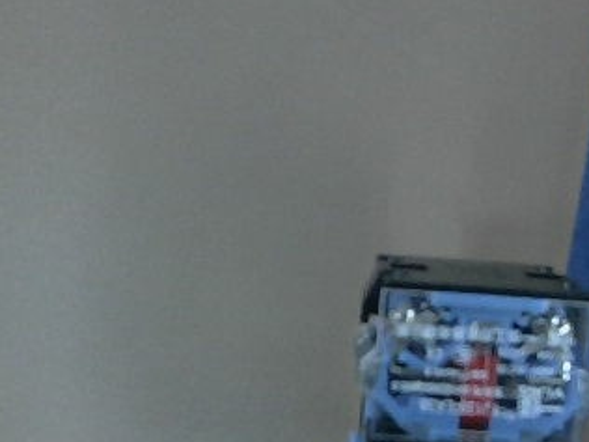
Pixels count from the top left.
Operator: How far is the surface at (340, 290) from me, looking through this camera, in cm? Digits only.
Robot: 19.0
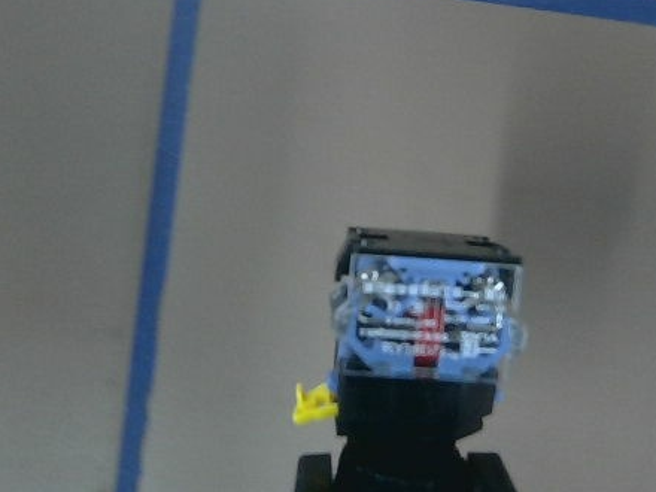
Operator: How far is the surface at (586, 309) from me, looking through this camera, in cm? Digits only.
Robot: 25.5
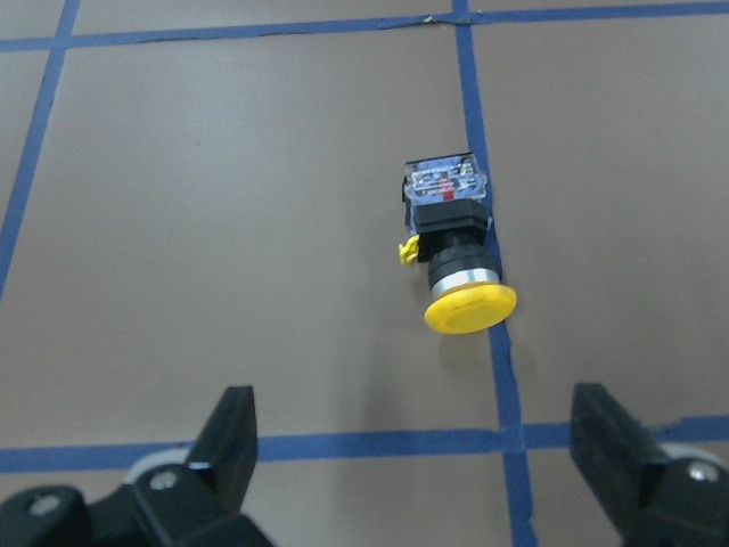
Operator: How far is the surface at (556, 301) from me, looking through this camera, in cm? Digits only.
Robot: 24.4
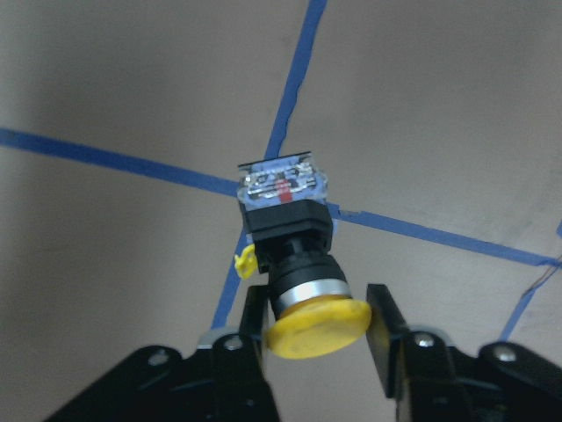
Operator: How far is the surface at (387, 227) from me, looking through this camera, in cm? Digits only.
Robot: 28.9
